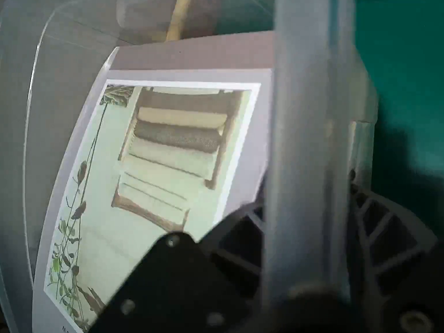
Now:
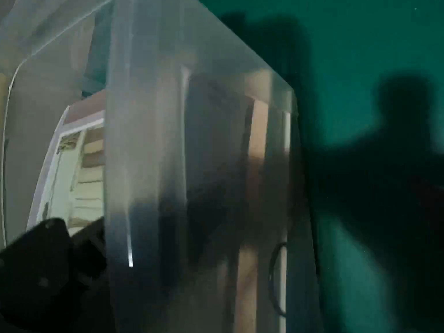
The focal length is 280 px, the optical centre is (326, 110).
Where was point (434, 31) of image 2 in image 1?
[435, 37]
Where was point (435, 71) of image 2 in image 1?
[435, 55]
